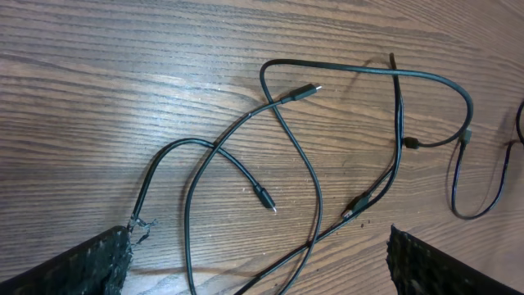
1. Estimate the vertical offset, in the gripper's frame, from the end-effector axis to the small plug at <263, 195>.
Down: 8.2 centimeters
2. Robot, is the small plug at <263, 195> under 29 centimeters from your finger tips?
Yes
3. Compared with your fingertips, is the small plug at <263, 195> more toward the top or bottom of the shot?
Top
